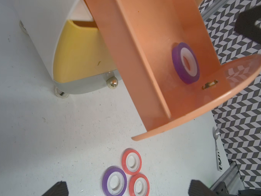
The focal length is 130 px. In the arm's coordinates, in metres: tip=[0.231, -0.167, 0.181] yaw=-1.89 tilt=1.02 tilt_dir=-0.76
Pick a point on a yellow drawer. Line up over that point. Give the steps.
Yellow drawer: at (78, 53)
Spot straight below the gripper: (63, 174)
Error right in the image ~ -0.038 m (measured parallel to the ground, though from here the point appears right of the landing spot)
Error up in the image ~ 0.103 m
Image right, in the arm's axes = (cos(yaw), sin(yaw)) = (cos(-1.89), sin(-1.89)) = (-0.314, -0.949)
Image up, in the arm's axes = (-sin(yaw), cos(yaw)) = (0.949, -0.314)
Move = error right * image right + error up * image up = -0.038 * (-0.314, -0.949) + 0.103 * (0.949, -0.314) = (0.110, 0.004) m
New position = tip + move = (0.231, -0.167) + (0.110, 0.004) = (0.341, -0.163) m
Length of the move = sqrt(0.110**2 + 0.004**2) = 0.110 m
Already lined up (within 0.02 m)? 0.110 >= 0.02, so no
